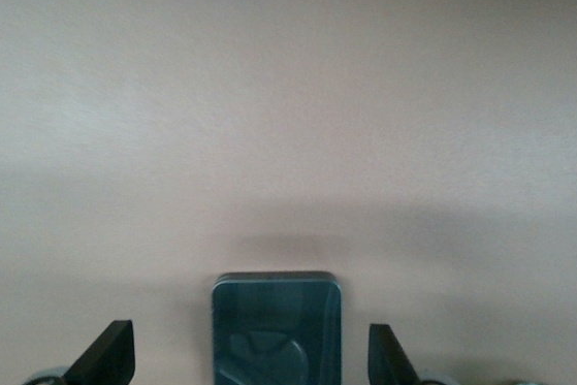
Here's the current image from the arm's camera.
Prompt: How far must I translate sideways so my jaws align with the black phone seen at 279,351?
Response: 1.0cm to the right

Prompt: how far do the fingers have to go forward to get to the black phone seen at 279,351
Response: 5.1cm

